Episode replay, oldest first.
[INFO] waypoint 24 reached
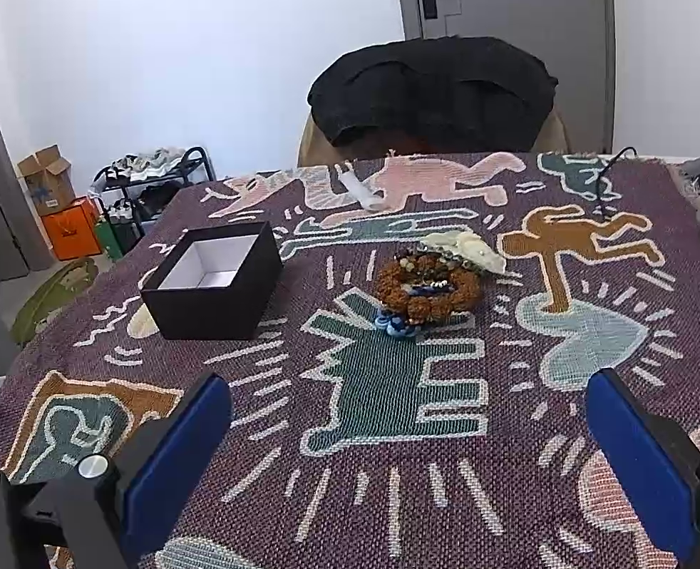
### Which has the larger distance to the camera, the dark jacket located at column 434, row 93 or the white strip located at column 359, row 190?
the dark jacket

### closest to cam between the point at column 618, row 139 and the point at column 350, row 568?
the point at column 350, row 568

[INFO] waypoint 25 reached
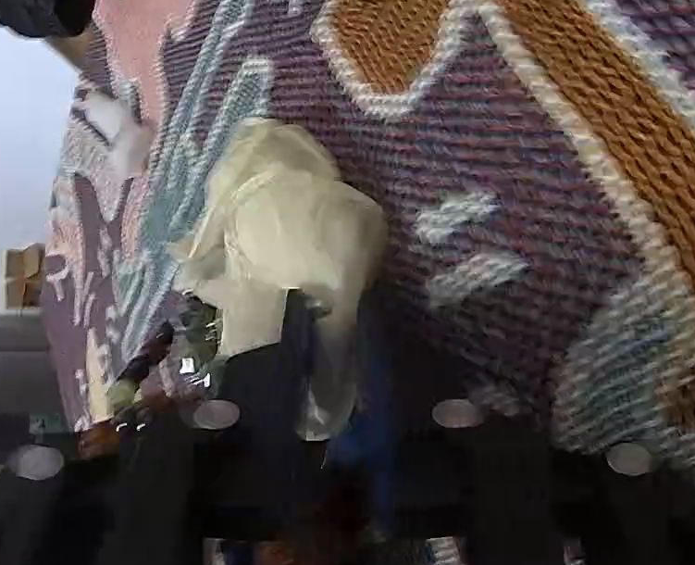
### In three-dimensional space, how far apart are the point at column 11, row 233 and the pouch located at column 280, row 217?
approximately 2.638m

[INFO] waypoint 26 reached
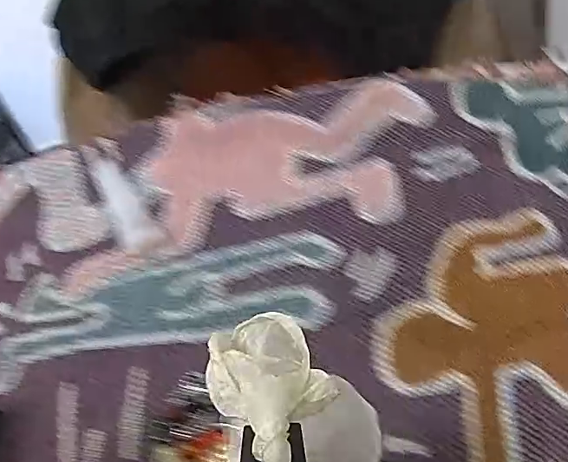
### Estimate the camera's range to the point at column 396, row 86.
approximately 0.386m

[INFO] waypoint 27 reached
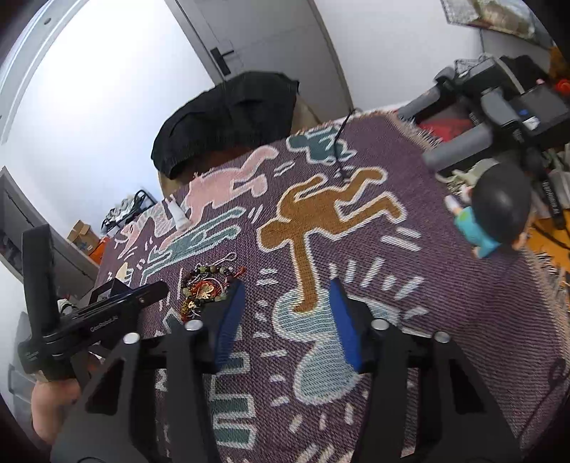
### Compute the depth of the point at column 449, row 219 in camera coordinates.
approximately 0.185m

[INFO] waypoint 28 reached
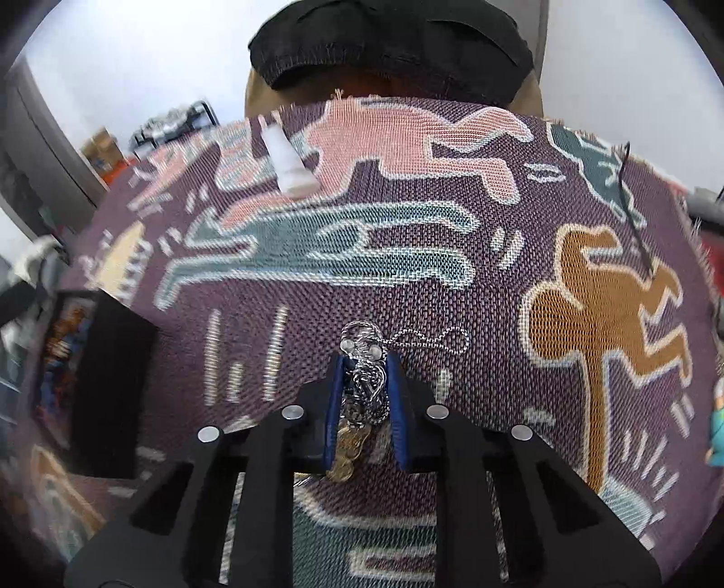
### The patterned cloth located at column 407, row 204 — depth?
approximately 0.184m

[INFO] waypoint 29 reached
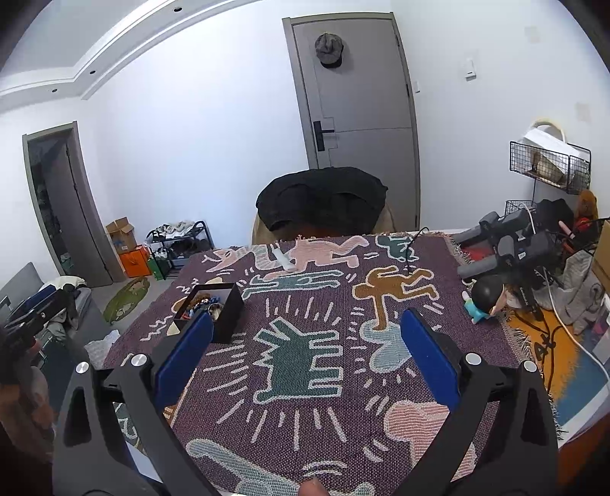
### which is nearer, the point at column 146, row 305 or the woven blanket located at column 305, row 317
the woven blanket located at column 305, row 317

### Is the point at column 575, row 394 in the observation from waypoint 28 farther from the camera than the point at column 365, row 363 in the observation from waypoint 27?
yep

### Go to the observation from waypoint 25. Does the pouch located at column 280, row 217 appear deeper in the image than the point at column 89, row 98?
nope

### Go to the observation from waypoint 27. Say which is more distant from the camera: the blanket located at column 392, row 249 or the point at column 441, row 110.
the point at column 441, row 110

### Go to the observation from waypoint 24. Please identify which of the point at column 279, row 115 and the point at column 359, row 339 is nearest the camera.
the point at column 359, row 339

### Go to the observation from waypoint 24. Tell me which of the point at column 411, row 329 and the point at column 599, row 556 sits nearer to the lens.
the point at column 599, row 556

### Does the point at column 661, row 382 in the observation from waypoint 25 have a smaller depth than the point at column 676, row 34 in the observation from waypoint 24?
yep

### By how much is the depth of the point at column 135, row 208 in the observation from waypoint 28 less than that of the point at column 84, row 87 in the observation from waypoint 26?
0.312m

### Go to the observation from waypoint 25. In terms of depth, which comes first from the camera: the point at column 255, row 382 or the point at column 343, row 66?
the point at column 255, row 382

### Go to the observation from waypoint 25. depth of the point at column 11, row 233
approximately 2.287m

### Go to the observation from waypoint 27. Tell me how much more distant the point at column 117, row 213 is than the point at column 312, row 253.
approximately 1.313m

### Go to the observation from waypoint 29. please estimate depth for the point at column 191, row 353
approximately 0.087m

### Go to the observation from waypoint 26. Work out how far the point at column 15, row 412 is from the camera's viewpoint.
approximately 0.286m

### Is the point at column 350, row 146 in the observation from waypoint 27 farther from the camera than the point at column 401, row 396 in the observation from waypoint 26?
yep

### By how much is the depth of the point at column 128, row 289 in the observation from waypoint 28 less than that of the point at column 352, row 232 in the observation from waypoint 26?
0.135m

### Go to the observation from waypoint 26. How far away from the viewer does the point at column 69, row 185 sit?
approximately 0.429m

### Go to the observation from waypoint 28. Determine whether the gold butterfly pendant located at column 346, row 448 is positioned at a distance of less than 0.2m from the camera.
yep

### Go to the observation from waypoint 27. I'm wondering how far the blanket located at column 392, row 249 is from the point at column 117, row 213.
approximately 2.107m

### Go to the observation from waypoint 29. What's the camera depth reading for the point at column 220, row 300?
approximately 0.482m

